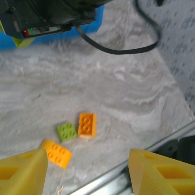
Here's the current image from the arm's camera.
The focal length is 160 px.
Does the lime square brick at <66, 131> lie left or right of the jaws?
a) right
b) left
b
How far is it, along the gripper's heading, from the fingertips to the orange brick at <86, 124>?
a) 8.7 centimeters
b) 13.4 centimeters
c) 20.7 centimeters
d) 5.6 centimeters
c
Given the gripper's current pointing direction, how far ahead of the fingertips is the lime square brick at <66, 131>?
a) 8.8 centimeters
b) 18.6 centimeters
b
